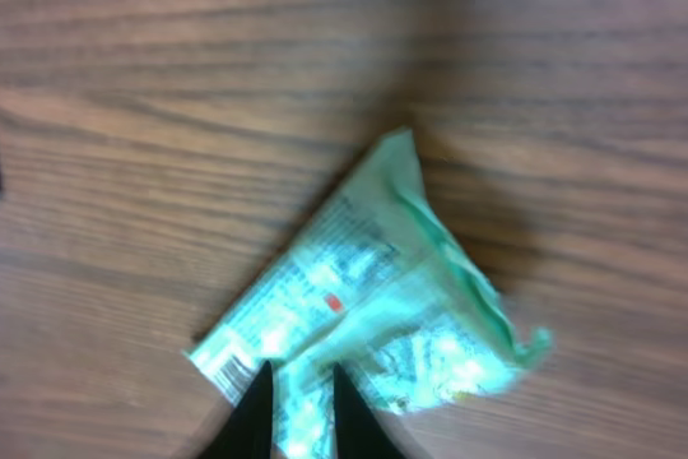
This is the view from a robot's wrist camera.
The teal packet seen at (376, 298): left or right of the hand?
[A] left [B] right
B

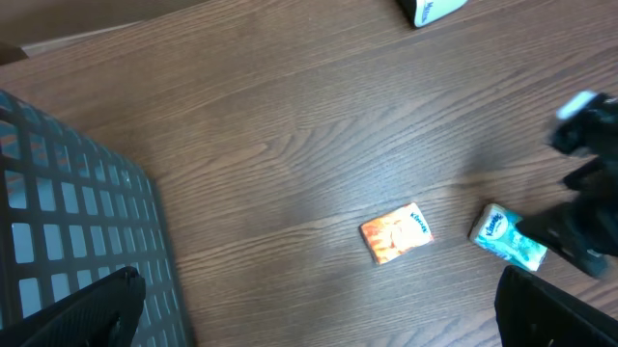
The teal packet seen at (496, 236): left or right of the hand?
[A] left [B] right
B

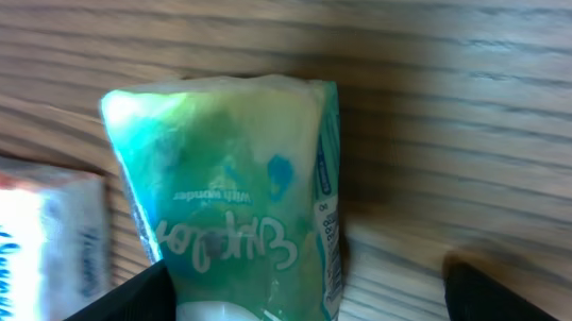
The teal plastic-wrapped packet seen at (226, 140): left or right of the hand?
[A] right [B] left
B

